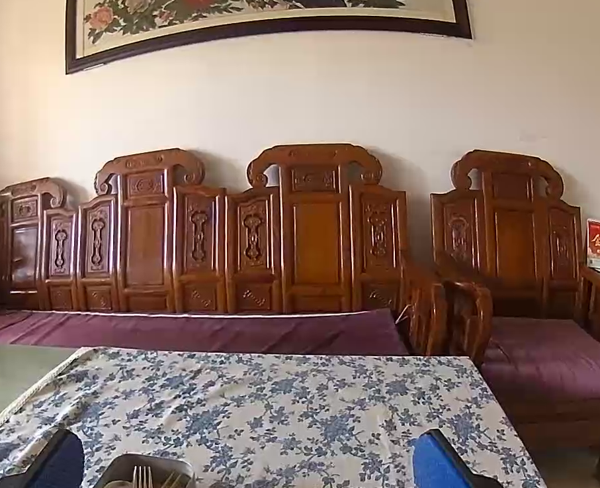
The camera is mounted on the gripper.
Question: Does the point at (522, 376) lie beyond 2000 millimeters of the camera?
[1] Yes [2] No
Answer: [2]

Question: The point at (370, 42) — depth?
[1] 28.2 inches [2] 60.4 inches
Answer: [2]

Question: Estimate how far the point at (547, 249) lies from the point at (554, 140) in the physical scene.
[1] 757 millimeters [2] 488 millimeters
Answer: [2]

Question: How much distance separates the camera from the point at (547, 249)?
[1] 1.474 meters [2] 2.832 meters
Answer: [1]

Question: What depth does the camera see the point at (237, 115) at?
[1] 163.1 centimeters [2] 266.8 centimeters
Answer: [1]

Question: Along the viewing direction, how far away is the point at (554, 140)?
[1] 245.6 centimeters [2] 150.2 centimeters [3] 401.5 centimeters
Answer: [2]

